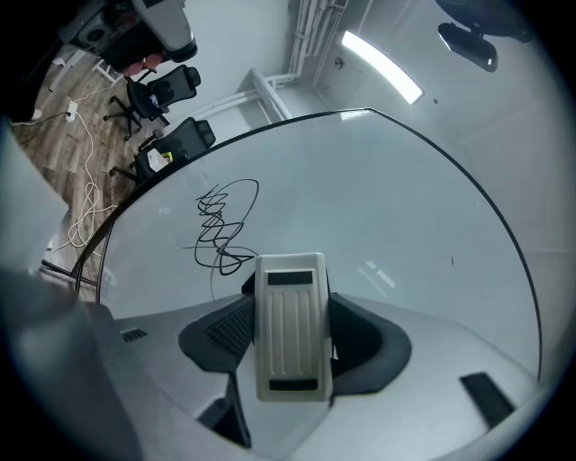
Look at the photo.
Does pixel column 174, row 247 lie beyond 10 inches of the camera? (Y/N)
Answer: N.
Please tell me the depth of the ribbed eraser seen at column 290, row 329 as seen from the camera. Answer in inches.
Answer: Approximately 3.1 inches.
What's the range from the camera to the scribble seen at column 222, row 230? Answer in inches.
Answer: About 6.2 inches from the camera.
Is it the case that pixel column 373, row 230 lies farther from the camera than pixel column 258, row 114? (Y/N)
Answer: N.
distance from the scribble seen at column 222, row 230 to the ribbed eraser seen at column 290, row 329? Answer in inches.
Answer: Roughly 5.2 inches.
